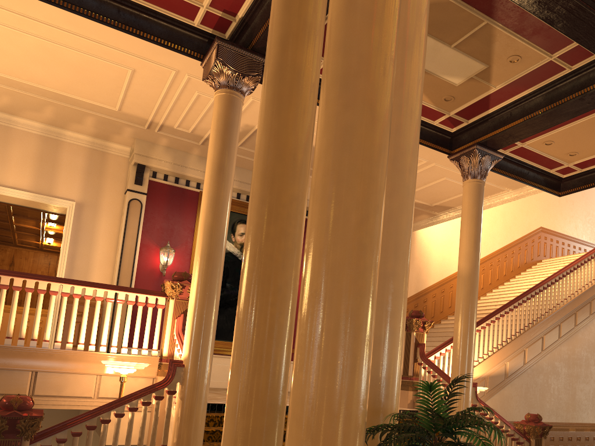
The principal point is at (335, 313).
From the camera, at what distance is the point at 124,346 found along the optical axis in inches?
263

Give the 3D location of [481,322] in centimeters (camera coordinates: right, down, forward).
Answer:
(288, 18, 1006)

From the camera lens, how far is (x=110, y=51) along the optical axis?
7131mm

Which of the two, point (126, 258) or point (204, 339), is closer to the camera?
point (204, 339)

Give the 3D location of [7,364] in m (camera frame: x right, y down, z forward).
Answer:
(-3.89, 0.62, 5.97)

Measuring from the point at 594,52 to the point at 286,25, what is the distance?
4.36 m

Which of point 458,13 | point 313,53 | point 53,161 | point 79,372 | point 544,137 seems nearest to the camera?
point 313,53

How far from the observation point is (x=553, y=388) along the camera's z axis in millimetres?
11183

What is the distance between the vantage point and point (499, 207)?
16130 millimetres

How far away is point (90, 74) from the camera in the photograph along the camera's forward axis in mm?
7772

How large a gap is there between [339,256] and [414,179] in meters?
1.55

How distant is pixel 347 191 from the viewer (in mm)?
2188

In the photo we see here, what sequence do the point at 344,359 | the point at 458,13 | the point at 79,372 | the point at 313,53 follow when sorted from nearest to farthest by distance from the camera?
the point at 344,359
the point at 313,53
the point at 458,13
the point at 79,372

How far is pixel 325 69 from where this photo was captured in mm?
2345

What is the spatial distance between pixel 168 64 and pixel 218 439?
540 cm

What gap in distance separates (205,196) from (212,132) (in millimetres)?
810

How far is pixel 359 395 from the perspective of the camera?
2144mm

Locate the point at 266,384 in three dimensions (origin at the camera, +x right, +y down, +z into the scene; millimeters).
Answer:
(-386, 397, 2813)

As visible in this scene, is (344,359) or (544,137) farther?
(544,137)

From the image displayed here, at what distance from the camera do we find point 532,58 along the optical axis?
640 centimetres

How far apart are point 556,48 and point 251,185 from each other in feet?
16.7

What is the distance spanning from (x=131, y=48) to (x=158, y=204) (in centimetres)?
381

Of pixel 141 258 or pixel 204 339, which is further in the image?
pixel 141 258
